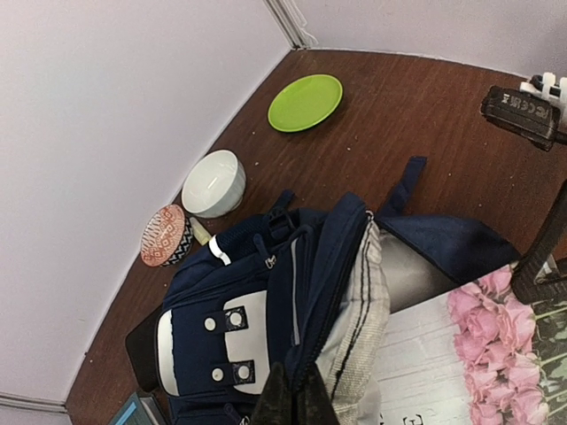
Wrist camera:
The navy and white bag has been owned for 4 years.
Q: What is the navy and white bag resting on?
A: A dark brown wooden surface
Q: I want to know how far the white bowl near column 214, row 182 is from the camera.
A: Looks like 47.5 cm.
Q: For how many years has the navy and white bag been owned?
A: The bag has been owned for 4 years.
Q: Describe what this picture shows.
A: A navy and white bag lies on a brown wooden surface with bowls, a green plate and a board printed with pink flowers around it, and a dark gripper reaches in from the bottom edge.
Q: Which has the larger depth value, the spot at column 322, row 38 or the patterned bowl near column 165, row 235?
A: I think the spot at column 322, row 38.
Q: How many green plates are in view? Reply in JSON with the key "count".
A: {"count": 1}
